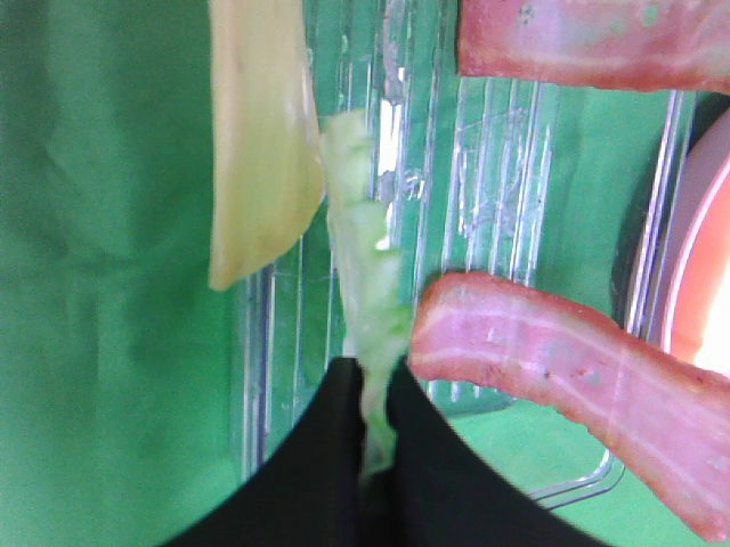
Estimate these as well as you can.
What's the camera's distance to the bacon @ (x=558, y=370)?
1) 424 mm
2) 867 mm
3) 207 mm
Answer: 3) 207 mm
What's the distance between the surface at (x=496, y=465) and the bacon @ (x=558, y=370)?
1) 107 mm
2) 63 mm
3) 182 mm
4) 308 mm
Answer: 2) 63 mm
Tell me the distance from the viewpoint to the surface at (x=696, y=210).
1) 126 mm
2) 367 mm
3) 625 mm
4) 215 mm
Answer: 4) 215 mm
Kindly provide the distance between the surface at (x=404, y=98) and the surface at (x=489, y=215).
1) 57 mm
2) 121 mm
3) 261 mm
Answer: 1) 57 mm
